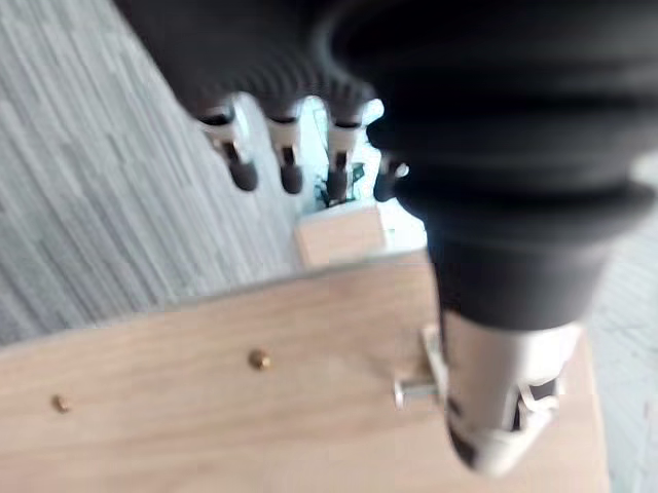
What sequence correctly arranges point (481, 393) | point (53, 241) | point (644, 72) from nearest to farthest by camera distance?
point (644, 72) → point (481, 393) → point (53, 241)

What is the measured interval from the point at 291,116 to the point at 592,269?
0.093 meters

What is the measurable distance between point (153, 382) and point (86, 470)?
1.22 inches

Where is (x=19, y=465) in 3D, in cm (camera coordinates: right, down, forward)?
(-8.7, 5.8, 8.2)

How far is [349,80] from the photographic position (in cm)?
6.4

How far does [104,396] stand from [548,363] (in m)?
0.103

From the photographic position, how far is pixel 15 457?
83 millimetres

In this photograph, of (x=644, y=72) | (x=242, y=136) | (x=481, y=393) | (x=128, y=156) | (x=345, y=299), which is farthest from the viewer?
(x=128, y=156)

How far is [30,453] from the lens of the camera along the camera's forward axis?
0.082m

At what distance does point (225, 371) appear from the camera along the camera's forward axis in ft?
0.333

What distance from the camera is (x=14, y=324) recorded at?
2.157 ft

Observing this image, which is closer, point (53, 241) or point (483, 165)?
point (483, 165)

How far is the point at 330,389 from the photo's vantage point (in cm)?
9.9

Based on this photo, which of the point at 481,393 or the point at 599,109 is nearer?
the point at 599,109

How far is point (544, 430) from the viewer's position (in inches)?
3.58

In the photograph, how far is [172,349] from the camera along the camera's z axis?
0.078 meters

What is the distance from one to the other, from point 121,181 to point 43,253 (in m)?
0.292

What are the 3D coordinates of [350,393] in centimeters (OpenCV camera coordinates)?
(0.4, 4.4, 9.8)

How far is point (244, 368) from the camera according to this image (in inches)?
3.98

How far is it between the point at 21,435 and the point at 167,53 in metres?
0.107

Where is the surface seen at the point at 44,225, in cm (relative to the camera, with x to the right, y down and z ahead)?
(-69.1, -6.5, 73.5)

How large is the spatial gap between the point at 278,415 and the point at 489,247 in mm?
86

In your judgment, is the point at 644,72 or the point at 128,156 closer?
the point at 644,72
